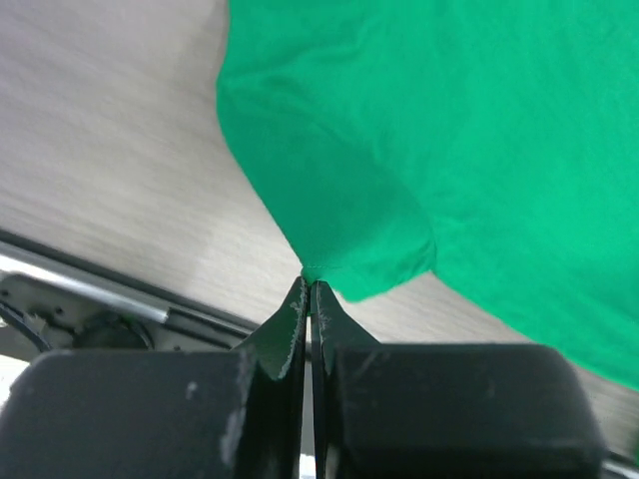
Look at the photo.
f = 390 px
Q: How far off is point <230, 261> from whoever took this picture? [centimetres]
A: 34.5
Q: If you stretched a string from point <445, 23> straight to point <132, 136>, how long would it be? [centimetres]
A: 26.9
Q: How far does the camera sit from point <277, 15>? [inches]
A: 11.6
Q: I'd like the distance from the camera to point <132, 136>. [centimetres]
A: 30.0
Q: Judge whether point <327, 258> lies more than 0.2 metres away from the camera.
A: yes
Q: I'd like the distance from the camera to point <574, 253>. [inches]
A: 16.4
